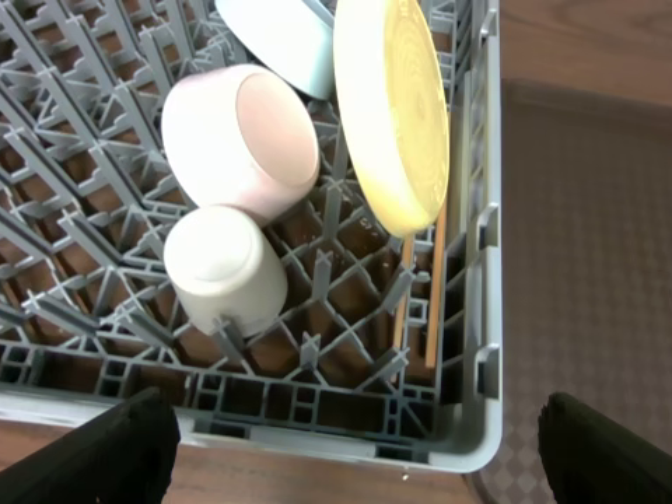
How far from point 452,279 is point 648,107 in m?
0.32

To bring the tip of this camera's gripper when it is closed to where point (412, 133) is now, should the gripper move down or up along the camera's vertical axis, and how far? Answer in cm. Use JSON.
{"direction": "up", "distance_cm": 11.1}

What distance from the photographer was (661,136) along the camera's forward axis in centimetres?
46.1

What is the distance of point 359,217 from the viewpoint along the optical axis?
1.273 ft

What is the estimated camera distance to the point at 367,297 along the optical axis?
0.37m

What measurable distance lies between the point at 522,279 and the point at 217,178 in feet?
0.87

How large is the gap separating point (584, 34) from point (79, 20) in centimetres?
52.1

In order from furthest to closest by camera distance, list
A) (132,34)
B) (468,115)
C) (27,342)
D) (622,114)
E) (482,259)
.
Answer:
1. (622,114)
2. (132,34)
3. (468,115)
4. (27,342)
5. (482,259)

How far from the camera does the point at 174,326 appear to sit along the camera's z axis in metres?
0.34

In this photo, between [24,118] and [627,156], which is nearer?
[24,118]

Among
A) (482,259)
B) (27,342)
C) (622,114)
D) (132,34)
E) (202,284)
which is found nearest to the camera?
(202,284)

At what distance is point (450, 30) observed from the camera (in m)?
0.48

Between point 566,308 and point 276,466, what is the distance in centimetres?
26.7

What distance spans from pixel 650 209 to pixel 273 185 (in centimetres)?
36.8

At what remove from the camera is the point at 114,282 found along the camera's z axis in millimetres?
353

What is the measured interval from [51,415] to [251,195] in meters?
0.16

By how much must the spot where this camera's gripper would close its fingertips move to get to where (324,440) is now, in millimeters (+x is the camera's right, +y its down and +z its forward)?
(-10, 66, 145)

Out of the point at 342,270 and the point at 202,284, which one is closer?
the point at 202,284

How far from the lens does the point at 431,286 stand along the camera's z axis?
35.9 cm

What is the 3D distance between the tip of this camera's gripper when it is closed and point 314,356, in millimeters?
232

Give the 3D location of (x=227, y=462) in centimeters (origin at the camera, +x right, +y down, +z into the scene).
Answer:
(-7.6, 14.8, 32.2)

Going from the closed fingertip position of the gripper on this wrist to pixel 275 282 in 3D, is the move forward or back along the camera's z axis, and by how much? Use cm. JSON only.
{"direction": "forward", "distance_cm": 21.5}

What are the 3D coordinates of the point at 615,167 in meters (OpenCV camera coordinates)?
(0.281, -0.085, 0.441)

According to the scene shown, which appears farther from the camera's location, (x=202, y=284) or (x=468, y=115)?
(x=468, y=115)

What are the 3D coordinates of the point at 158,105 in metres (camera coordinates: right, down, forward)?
(-0.157, -0.130, 0.411)

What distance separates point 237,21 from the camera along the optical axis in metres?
0.34

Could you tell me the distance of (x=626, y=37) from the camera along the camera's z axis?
52.2cm
